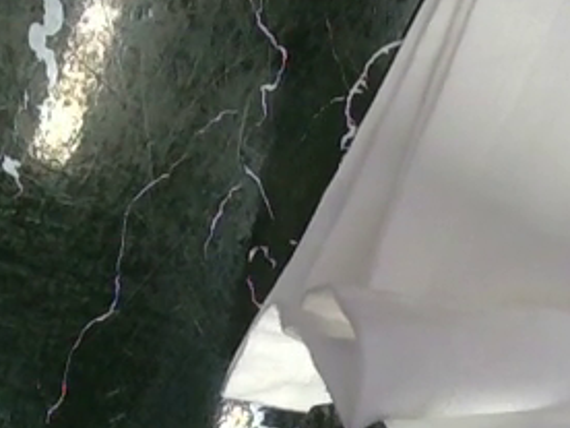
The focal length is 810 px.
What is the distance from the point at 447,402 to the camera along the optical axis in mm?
229

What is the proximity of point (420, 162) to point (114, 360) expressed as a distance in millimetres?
118

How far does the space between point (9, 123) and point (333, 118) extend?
3.36 inches

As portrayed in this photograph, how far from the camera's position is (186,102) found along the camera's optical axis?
21.8cm

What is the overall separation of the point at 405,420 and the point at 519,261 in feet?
0.191

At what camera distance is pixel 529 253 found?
223mm

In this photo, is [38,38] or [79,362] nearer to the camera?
[38,38]

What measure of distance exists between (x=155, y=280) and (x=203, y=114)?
55mm

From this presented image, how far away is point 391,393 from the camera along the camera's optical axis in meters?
0.226

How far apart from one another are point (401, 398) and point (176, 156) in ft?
0.303

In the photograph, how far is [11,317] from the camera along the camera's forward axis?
254 millimetres

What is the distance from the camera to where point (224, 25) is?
208mm

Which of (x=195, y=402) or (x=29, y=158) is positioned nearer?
(x=29, y=158)

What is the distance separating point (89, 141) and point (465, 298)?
0.113 meters

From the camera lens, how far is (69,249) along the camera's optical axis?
242 mm

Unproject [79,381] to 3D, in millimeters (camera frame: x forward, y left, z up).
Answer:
(265, 67, -55)

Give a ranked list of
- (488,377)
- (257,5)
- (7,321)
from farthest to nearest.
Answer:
(7,321) → (488,377) → (257,5)

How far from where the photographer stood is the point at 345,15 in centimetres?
20.4

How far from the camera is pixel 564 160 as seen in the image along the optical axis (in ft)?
0.693

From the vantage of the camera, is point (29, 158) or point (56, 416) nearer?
point (29, 158)

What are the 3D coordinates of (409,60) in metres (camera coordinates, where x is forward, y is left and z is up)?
(0.207, -0.032, 0.038)

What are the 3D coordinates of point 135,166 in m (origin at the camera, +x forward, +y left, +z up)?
(0.227, 0.040, 0.012)

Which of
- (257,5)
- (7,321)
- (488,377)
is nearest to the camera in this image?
(257,5)
